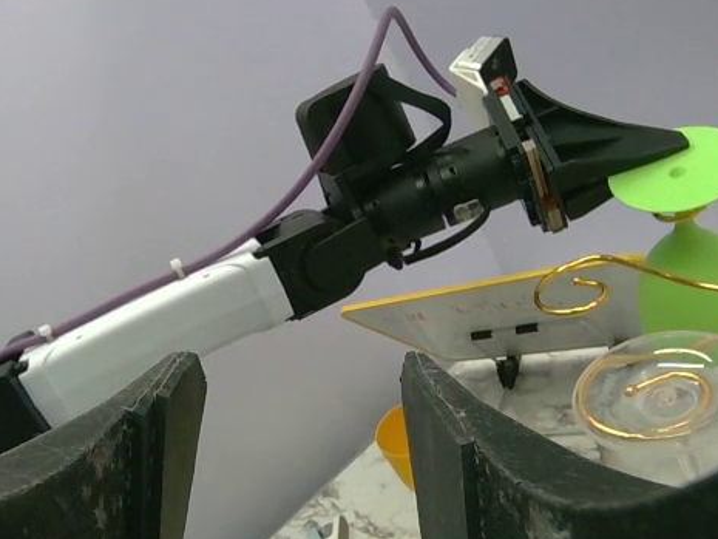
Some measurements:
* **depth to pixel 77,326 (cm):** 40.3
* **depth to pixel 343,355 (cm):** 91.6
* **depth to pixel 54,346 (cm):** 38.3
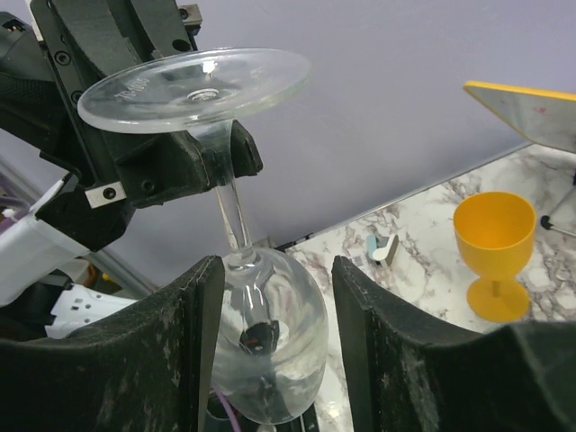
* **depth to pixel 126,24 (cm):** 15.7
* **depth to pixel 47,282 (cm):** 42.9
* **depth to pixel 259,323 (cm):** 15.2
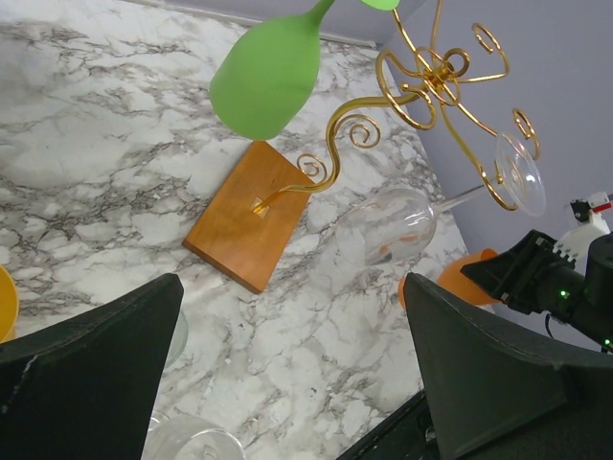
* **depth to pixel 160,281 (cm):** 13.4
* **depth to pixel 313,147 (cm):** 67.0
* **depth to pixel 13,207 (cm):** 38.0
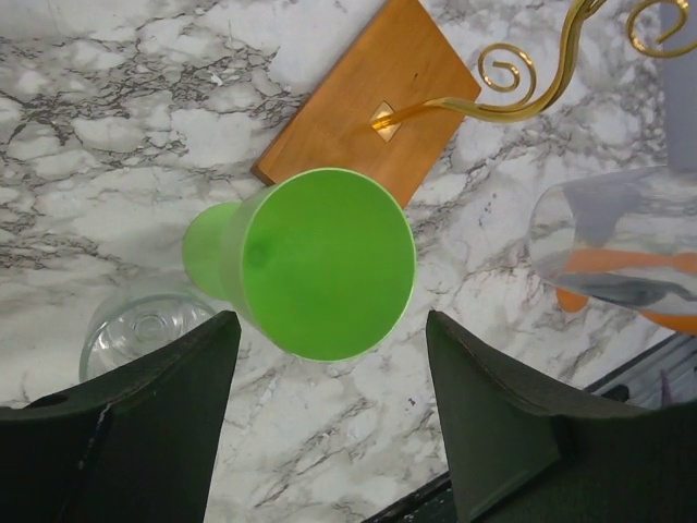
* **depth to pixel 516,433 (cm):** 6.9
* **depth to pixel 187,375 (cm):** 10.1
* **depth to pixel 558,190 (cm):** 49.5
